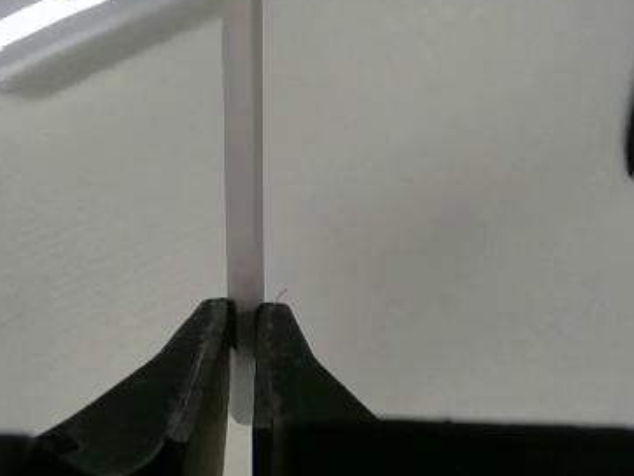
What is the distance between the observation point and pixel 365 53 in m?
0.328

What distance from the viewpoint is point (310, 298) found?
34.4 centimetres

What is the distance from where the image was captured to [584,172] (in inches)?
14.19

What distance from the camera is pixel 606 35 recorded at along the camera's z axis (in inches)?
13.76

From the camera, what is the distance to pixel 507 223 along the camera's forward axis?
357 mm

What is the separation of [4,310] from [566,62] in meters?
0.300

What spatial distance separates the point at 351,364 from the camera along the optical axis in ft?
1.164

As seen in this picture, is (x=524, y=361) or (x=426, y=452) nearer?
(x=426, y=452)

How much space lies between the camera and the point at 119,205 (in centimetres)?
31.8

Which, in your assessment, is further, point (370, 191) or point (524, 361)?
point (524, 361)

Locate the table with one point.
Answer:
(449, 263)

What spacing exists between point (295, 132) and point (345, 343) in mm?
110

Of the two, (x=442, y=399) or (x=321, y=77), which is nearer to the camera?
(x=321, y=77)

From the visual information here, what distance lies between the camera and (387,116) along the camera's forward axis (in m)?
0.335

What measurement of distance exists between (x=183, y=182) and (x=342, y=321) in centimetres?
10.6

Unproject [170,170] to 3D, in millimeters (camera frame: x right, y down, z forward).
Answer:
(-69, -32, 319)

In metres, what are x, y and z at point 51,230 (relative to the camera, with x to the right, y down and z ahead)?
(-0.125, -0.004, 0.313)

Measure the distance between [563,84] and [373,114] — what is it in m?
0.098
